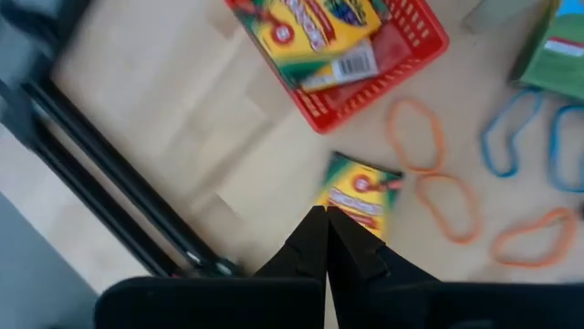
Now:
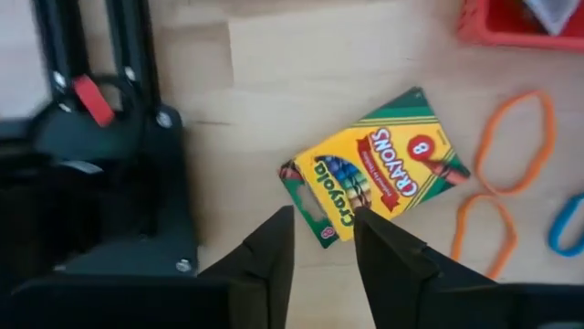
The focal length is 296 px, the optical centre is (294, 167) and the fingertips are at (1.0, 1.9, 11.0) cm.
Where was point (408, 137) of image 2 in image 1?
[349, 183]
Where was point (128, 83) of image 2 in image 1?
[196, 263]
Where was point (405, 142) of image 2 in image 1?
[350, 186]
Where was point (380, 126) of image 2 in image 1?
[329, 187]
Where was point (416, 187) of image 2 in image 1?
[380, 206]
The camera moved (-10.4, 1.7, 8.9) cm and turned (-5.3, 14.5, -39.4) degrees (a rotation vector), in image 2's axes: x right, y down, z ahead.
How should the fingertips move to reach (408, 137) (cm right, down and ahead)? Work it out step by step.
Same point in image 1: (349, 183)
Lens distortion: small
With the camera's turn undone = (349, 183) rotated by (5.3, -14.5, 39.4) degrees = (266, 164)
Disparity in x = 266 − 408 = -142 px
Pixels from centre = 266 − 294 = -28 px
Depth = (focal length × move right − pixels from centre × move ahead) ÷ disparity = (296 × (-10.4) − (-28) × 8.9) ÷ (-142) = (-3078.4 − (-249.2)) ÷ (-142) = -2829.2 ÷ (-142) = 19.9 cm
Right of the camera = (x − centre x) × depth ÷ focal length = (408 − 294) × 19.9 ÷ 296 = 7.7 cm
Down from the camera = (y − centre y) × depth ÷ focal length = (137 − 167) × 19.9 ÷ 296 = -2.0 cm
Offset = (right, down, depth) − fingertips = (7.7, -2.0, 19.9) − (1.0, 1.9, 11.0) = (6.7, -3.9, 8.9) cm
Is that point where the fingertips would close? no
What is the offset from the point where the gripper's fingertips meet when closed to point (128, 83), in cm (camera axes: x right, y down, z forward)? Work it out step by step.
Same point in image 1: (196, 263)
Lens distortion: small
With the camera's turn undone = (196, 263) rotated by (5.3, -14.5, 39.4) degrees = (74, 126)
Disparity in x = 74 − 128 = -54 px
Pixels from centre = 74 − 294 = -220 px
Depth = (focal length × move right − pixels from centre × move ahead) ÷ disparity = (296 × (-10.4) − (-220) × 8.9) ÷ (-54) = (-3078.4 − (-1958)) ÷ (-54) = -1120.4 ÷ (-54) = 20.7 cm
Right of the camera ≈ -11.8 cm
Down from the camera ≈ -5.9 cm
Offset = (right, down, depth) − fingertips = (-11.8, -5.9, 20.7) − (1.0, 1.9, 11.0) = (-12.8, -7.8, 9.7) cm
Is that point where the fingertips would close? no
